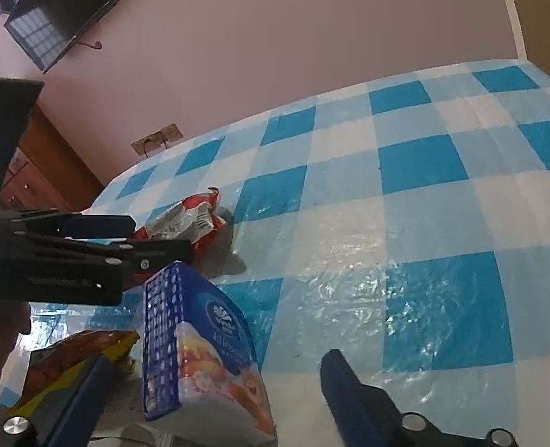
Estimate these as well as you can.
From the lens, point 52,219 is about 19.7 centimeters away.
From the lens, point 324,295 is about 16.5 centimeters away.
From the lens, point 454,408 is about 9.8 centimeters away.
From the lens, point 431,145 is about 21.4 centimeters away.
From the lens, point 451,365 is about 11.1 centimeters away.
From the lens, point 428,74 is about 29.8 centimeters away.
